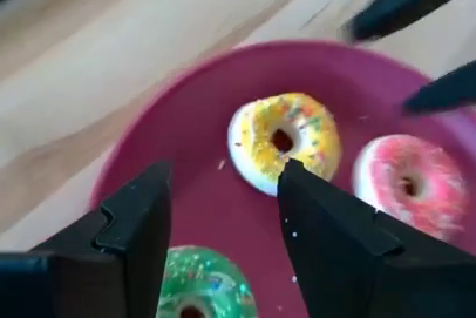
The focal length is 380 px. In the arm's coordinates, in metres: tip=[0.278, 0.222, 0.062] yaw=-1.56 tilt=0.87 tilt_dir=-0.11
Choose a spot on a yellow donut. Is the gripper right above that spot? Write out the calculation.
Yellow donut: at (281, 139)
Spot straight below the gripper: (204, 224)
Gap right in the image ≈ 0.033 m
Gap up in the image ≈ 0.036 m
Image right, in the arm's axes = (cos(yaw), sin(yaw)) = (cos(-1.56), sin(-1.56)) = (0.011, -1.000)
Image up, in the arm's axes = (-sin(yaw), cos(yaw)) = (1.000, 0.011)
Move = gap right · image right + gap up · image up = 0.033 · (0.011, -1.000) + 0.036 · (1.000, 0.011) = (0.036, -0.033) m
New position = tip + move = (0.278, 0.222) + (0.036, -0.033) = (0.314, 0.189) m
Distance to move = √(0.036² + (-0.033)²) = 0.049 m
Lined up (within 0.02 m)? 0.049 ≥ 0.02, so no
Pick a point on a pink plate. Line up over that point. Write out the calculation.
Pink plate: at (170, 116)
Spot straight below the gripper: (204, 224)
Gap right in the image ≈ -0.017 m
Gap up in the image ≈ 0.039 m
Image right, in the arm's axes = (cos(yaw), sin(yaw)) = (cos(-1.56), sin(-1.56)) = (0.011, -1.000)
Image up, in the arm's axes = (-sin(yaw), cos(yaw)) = (1.000, 0.011)
Move = gap right · image right + gap up · image up = -0.017 · (0.011, -1.000) + 0.039 · (1.000, 0.011) = (0.039, 0.017) m
New position = tip + move = (0.278, 0.222) + (0.039, 0.017) = (0.317, 0.239) m
Distance to move = √(0.039² + 0.017²) = 0.043 m
Lined up before moving (within 0.02 m)? 0.043 ≥ 0.02, so no
